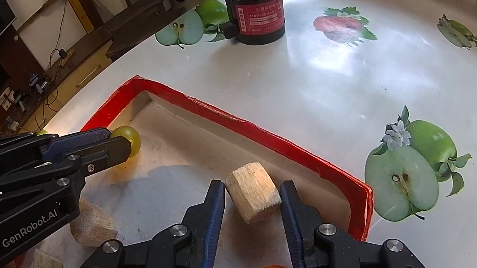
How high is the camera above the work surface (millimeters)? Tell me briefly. The camera is 139 millimetres above the work surface.
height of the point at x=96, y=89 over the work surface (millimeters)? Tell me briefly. The point at x=96, y=89 is 21 millimetres above the work surface.
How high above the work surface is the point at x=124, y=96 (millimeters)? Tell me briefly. The point at x=124, y=96 is 26 millimetres above the work surface.
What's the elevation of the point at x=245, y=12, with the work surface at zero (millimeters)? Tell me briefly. Measured up from the work surface, the point at x=245, y=12 is at 38 millimetres.
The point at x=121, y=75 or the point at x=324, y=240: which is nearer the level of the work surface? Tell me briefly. Of the point at x=121, y=75 and the point at x=324, y=240, the point at x=121, y=75 is lower.
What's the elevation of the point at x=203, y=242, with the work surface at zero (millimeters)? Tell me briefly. The point at x=203, y=242 is 59 millimetres above the work surface.
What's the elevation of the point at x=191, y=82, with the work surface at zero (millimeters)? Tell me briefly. Measured up from the work surface, the point at x=191, y=82 is at 0 millimetres.
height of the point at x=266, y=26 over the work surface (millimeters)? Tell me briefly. The point at x=266, y=26 is 20 millimetres above the work surface.
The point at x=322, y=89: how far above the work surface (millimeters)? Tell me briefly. Measured up from the work surface, the point at x=322, y=89 is at 0 millimetres.
